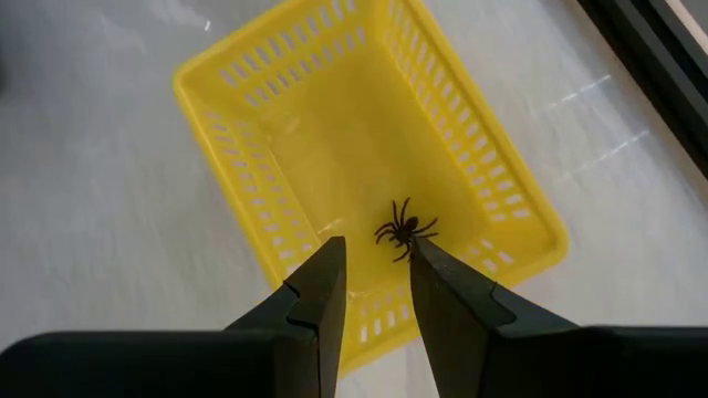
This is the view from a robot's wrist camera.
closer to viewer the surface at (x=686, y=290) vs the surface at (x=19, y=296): surface at (x=686, y=290)
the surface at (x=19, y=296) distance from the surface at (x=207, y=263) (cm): 13.4
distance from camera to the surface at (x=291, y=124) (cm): 21.0
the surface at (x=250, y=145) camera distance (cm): 19.9
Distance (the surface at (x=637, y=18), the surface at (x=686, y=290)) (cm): 14.2
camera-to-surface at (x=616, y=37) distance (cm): 19.0
